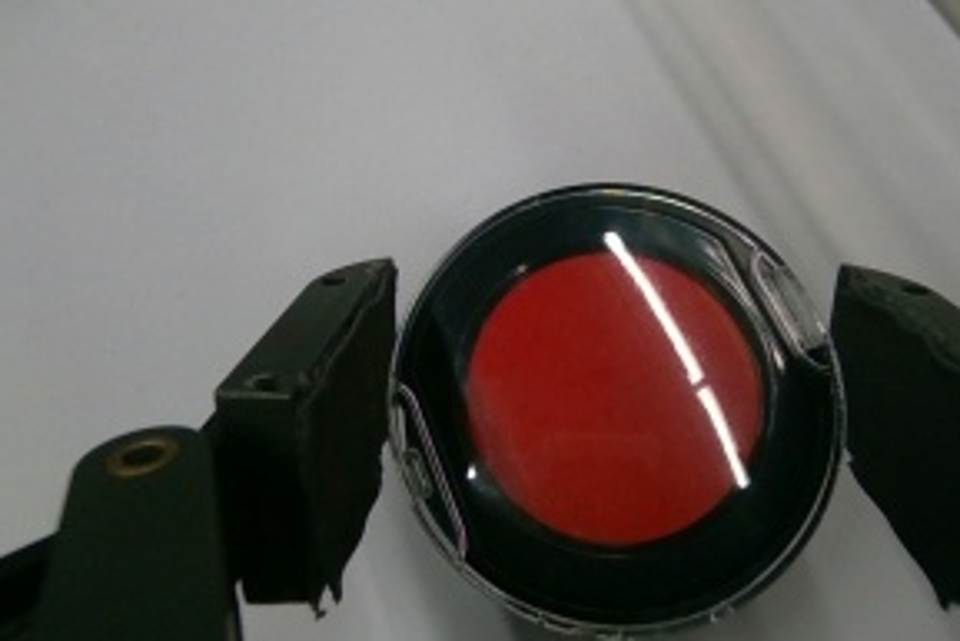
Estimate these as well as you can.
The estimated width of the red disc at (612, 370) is 1.3 in.
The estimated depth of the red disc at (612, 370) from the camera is 3.3 in.
